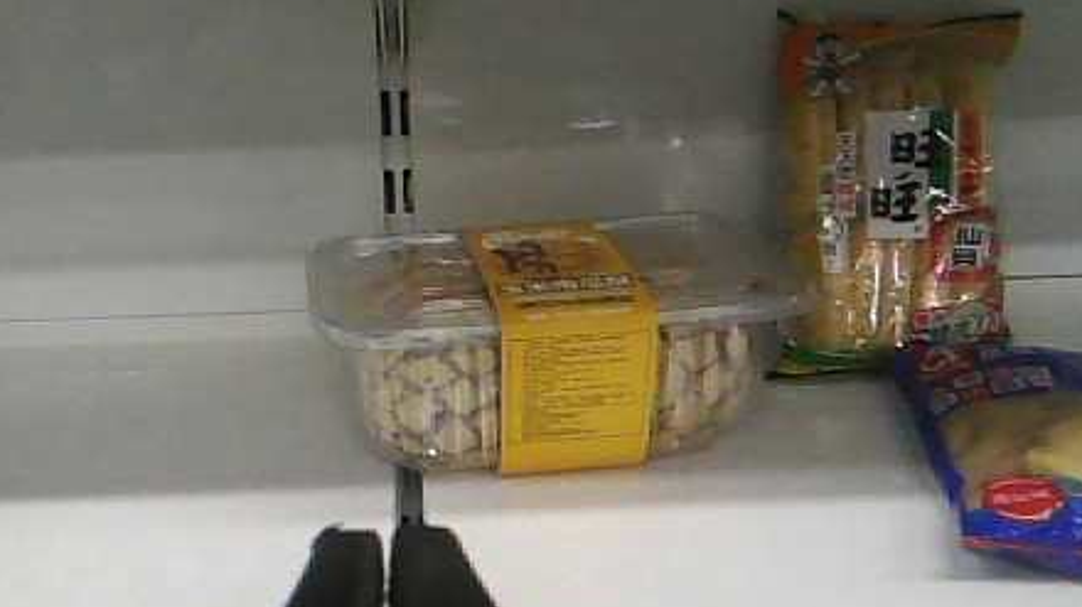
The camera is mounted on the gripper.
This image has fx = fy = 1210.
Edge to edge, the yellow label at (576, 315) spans 2.8in.
